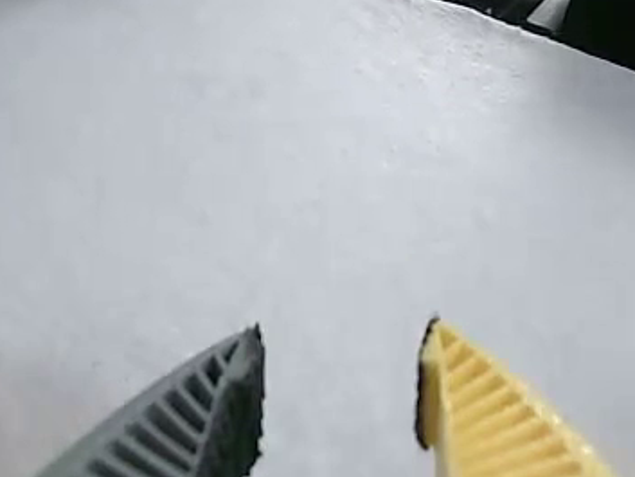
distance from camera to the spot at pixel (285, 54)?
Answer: 41.7 cm.
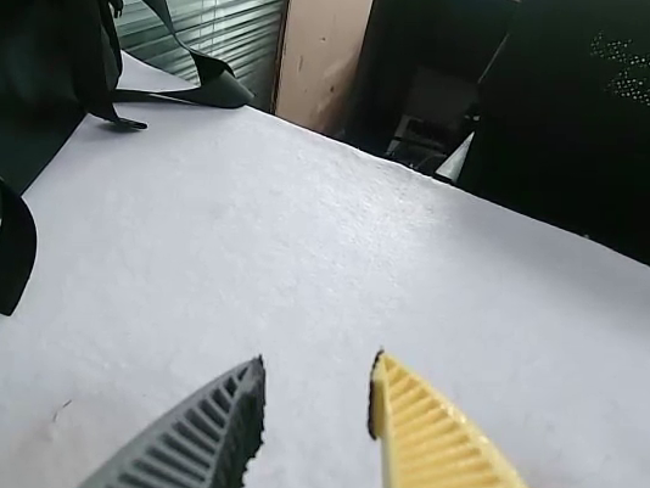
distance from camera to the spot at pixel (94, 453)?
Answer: 24.1 cm.
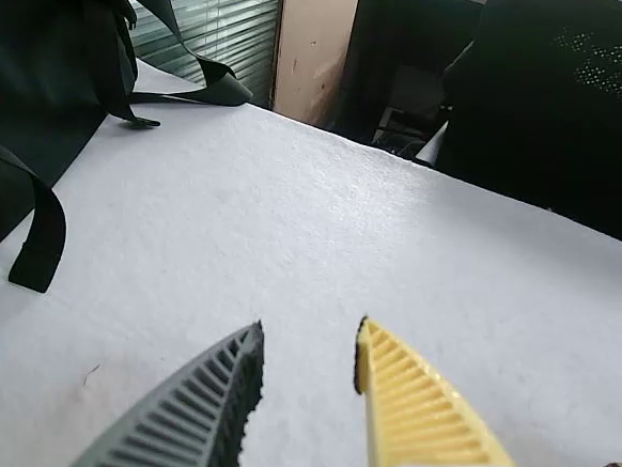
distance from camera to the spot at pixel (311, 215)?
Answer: 39.5 cm.
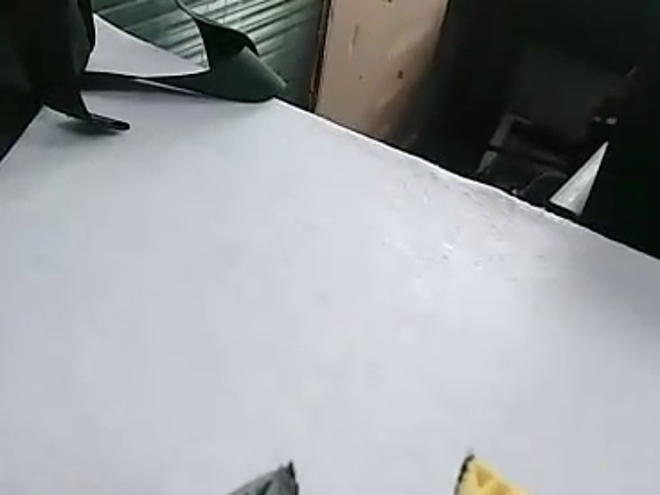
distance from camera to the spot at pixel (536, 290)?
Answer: 42.4 cm.
